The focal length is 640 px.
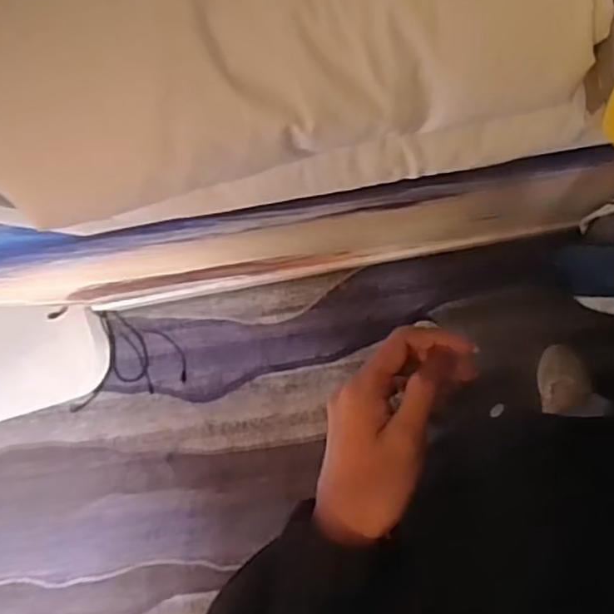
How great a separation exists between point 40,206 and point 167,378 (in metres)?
1.106

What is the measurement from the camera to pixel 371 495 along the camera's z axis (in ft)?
1.151

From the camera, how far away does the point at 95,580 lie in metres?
1.635

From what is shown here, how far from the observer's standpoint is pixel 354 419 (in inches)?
14.21

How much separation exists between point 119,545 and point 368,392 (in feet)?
4.622

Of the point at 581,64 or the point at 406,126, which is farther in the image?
the point at 406,126

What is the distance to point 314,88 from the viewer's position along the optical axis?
0.422 metres

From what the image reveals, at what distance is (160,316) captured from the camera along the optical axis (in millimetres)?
1550

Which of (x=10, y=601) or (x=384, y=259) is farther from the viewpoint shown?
(x=10, y=601)

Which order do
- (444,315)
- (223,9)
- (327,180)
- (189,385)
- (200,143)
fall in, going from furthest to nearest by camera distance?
1. (189,385)
2. (444,315)
3. (327,180)
4. (200,143)
5. (223,9)

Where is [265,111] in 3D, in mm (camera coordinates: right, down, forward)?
(-24, -133, 438)

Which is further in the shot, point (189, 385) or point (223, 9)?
point (189, 385)

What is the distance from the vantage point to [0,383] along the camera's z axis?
1644mm

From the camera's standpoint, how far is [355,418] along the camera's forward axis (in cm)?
36.1

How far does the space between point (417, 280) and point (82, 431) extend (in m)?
0.830

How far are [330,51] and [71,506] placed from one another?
1498 millimetres

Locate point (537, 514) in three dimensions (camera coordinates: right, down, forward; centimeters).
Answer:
(13.6, 12.1, 36.5)

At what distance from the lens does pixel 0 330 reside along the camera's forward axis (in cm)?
158.6

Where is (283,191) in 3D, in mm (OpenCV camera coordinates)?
(-16, -106, 587)

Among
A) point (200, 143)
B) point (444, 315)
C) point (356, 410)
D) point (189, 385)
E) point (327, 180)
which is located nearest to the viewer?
point (356, 410)

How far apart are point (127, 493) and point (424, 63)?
4.602ft

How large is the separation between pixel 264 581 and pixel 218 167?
0.889 ft

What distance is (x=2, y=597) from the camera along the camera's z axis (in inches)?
67.61
